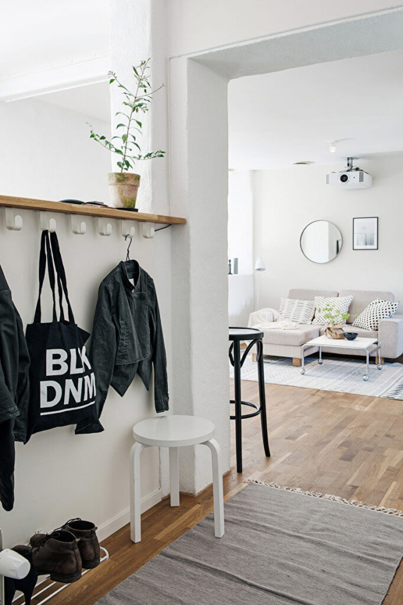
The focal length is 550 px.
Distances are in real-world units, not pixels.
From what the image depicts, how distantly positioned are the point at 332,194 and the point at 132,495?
6.08m

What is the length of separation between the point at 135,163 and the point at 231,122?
2842mm

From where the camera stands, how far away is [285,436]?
12.1 ft

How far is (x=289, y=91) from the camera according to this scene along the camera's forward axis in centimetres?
427

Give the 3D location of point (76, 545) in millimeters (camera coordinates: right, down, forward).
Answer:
(-414, 806, 1814)

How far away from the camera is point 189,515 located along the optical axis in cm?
254

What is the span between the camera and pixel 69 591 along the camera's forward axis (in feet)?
6.44

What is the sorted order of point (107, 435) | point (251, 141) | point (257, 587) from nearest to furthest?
point (257, 587)
point (107, 435)
point (251, 141)

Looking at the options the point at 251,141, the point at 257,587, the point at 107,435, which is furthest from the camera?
the point at 251,141

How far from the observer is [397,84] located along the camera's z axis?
4145 mm

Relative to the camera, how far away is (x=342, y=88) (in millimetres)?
4230

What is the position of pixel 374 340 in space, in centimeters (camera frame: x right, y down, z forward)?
(189, 41, 597)

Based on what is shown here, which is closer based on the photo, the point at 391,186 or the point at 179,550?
the point at 179,550

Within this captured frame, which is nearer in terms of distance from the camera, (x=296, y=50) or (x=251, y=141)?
(x=296, y=50)

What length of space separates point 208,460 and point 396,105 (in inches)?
139

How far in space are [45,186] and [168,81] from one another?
2438 mm

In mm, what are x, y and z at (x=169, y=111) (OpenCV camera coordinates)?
(-157, -929, 2660)

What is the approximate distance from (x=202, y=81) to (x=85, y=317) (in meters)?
1.35

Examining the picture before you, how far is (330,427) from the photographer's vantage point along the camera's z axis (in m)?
3.90

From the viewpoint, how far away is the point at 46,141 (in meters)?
4.75

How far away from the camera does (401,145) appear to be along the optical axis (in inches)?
250

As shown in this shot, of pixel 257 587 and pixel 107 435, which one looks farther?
pixel 107 435

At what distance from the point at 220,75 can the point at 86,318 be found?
4.95ft
